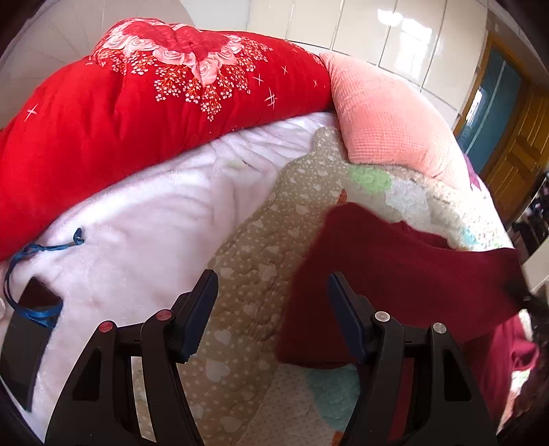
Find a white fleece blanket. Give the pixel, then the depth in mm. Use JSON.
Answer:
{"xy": [137, 233], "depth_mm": 198}

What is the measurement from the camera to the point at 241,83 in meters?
0.262

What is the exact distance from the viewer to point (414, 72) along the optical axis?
1.119m

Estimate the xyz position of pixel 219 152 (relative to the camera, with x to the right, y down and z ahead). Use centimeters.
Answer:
(-8.0, -11.1, 30.2)

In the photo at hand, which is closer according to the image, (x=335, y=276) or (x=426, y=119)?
(x=335, y=276)

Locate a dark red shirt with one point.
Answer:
[395, 274]

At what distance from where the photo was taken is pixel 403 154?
334 mm

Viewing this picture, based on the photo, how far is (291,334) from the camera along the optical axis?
150 millimetres

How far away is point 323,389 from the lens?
129 mm

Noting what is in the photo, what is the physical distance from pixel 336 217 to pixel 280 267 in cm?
9.8

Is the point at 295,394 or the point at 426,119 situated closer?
the point at 295,394

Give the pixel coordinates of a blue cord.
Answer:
(33,248)

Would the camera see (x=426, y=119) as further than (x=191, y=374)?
Yes

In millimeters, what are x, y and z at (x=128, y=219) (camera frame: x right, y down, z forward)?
(-168, -7, 206)

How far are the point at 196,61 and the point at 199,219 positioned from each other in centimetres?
21.4

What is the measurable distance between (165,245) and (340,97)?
1.462 ft

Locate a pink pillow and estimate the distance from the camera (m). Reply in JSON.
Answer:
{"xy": [384, 117], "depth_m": 0.316}

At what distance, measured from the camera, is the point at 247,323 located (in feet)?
0.507

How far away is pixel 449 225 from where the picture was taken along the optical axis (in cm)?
28.9

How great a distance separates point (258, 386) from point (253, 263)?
10.9cm

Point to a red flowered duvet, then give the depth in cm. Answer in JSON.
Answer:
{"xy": [154, 103], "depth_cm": 17.9}

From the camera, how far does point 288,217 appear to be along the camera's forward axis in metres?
0.239
